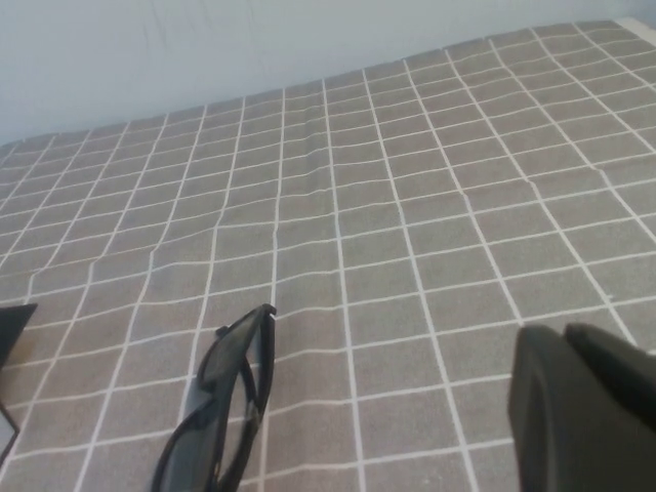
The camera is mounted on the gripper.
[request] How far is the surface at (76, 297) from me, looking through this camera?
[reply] Approximately 46.3 cm
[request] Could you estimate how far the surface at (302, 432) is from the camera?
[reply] Approximately 31.6 cm
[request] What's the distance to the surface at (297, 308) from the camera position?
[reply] Approximately 40.3 cm
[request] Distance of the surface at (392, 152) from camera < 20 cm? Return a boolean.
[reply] False
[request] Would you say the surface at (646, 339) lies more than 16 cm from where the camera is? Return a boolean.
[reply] True
